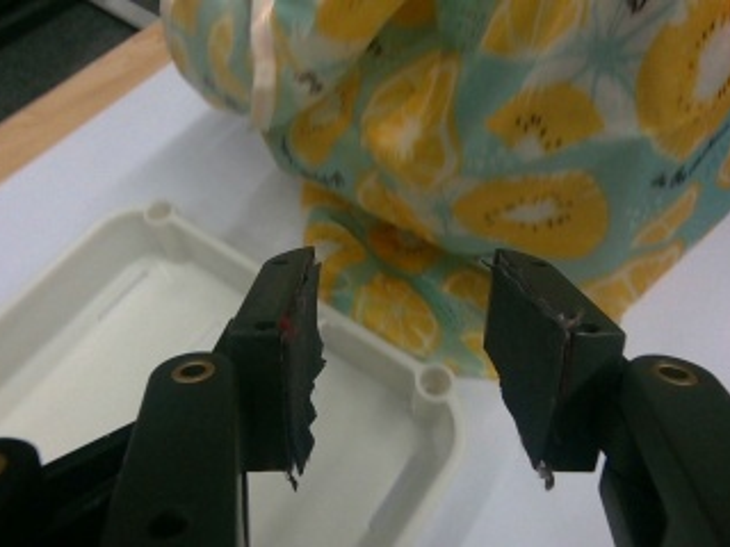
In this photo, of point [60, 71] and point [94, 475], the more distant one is point [60, 71].
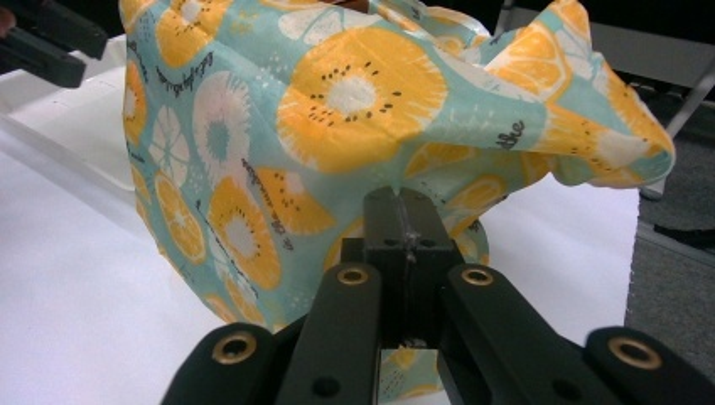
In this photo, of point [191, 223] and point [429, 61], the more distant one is point [191, 223].
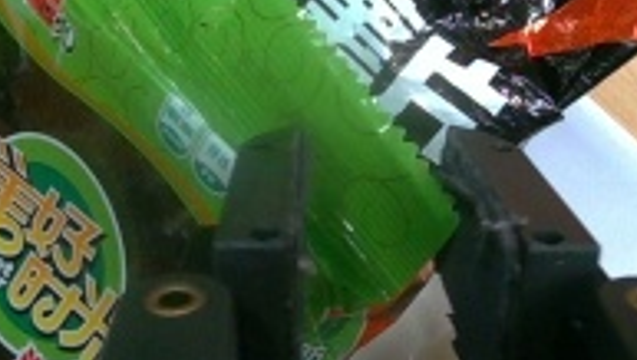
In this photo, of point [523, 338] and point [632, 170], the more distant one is point [632, 170].
